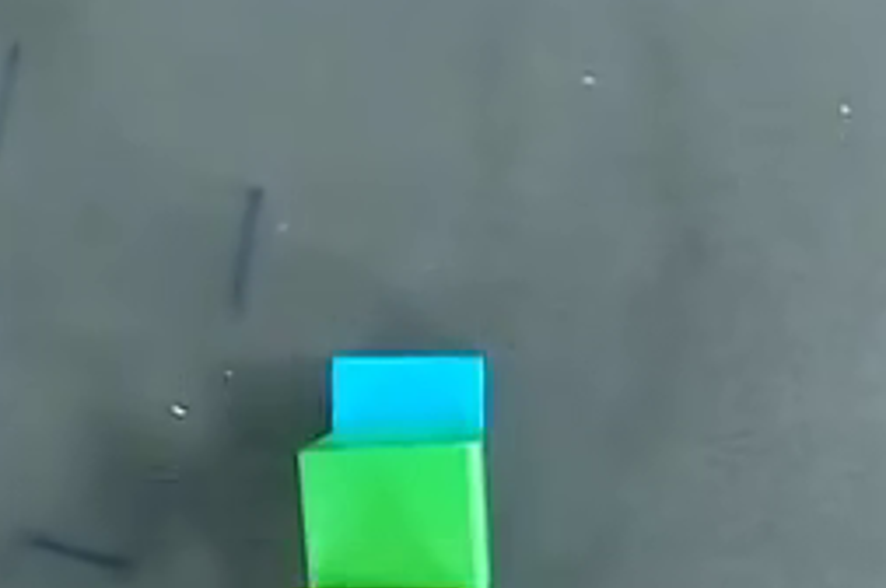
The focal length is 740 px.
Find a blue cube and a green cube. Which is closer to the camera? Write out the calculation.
Blue cube: pixel (390, 397), depth ~ 14.5 cm
Green cube: pixel (390, 512), depth ~ 11.9 cm
Compare the depths: 11.9 < 14.5
Answer: green cube
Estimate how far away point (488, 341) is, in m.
0.173
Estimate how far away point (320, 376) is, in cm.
17.8
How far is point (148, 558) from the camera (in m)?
0.186
